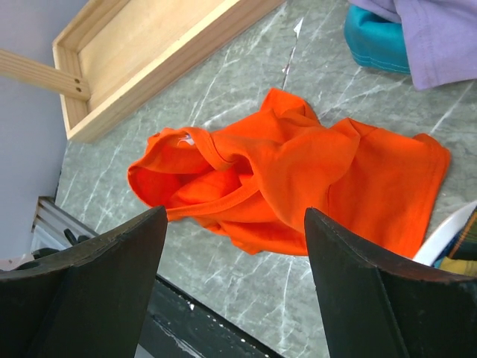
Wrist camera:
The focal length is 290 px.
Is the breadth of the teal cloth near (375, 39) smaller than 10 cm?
Yes
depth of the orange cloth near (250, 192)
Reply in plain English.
Around 30.8 cm.
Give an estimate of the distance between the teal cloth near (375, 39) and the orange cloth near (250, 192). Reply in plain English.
Best guess: 19.2 cm.
